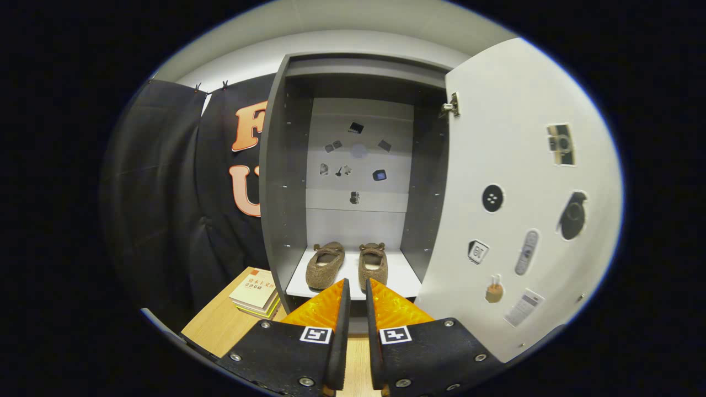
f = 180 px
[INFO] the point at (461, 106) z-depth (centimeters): 22
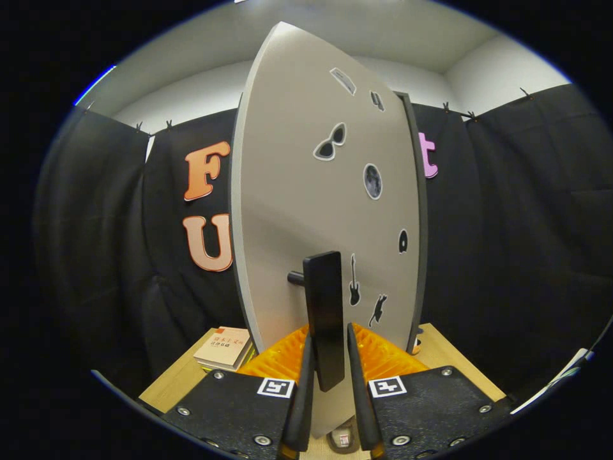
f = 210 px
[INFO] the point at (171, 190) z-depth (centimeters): 84
